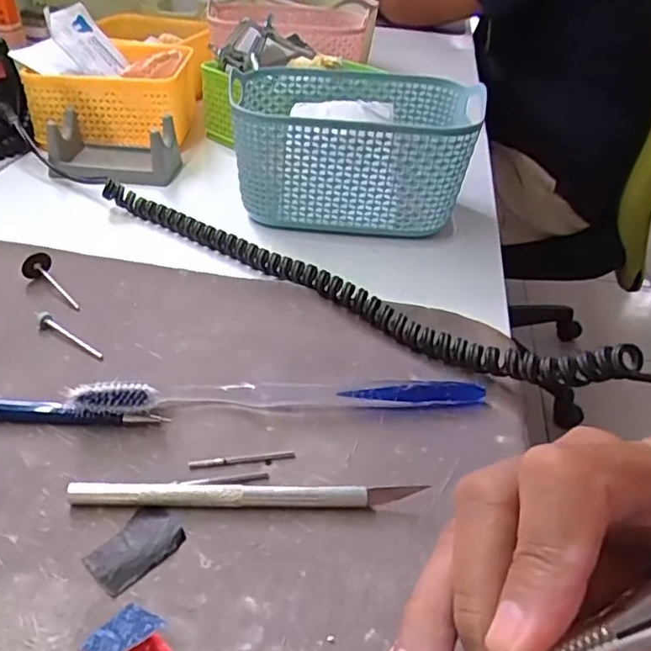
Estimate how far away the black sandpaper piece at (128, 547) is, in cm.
21.7
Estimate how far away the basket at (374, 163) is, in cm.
43.6
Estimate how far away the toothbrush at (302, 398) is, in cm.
27.5
